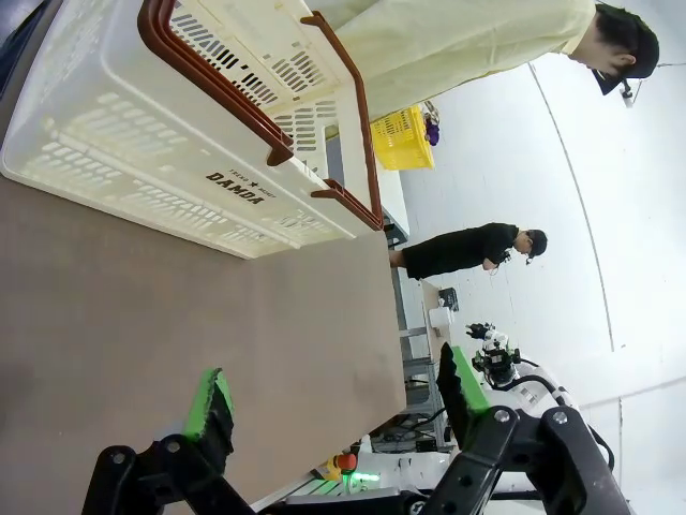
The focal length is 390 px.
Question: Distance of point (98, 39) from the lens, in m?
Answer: 0.17

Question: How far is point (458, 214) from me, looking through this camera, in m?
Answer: 4.61

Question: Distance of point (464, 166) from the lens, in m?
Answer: 4.63

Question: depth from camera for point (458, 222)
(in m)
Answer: 4.60

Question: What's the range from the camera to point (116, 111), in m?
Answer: 0.20

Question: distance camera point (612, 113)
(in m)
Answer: 3.82

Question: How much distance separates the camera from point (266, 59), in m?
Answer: 0.47

